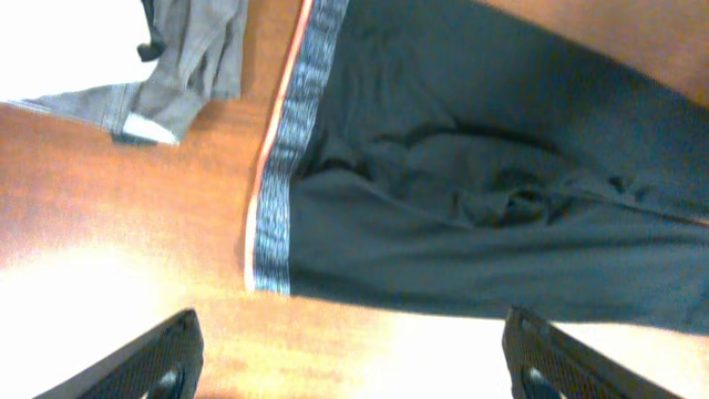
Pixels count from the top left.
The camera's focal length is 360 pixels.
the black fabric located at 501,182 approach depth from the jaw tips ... 30.3cm
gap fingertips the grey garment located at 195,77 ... 31.8cm
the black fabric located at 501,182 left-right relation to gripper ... right
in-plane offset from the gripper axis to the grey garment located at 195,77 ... left: 14.9cm; up: 2.9cm
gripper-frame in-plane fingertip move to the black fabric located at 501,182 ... right: 16.4cm; down: 8.8cm
